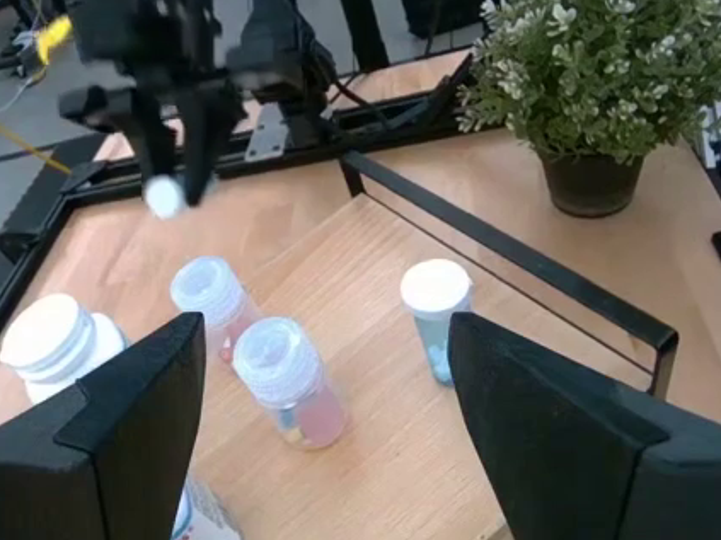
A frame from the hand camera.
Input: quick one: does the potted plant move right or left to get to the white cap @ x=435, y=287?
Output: Left
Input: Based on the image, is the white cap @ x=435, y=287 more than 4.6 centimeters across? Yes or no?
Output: No
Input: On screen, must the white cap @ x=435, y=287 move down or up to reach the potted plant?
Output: Up
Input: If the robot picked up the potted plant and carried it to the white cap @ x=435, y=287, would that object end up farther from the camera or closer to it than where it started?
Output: Closer
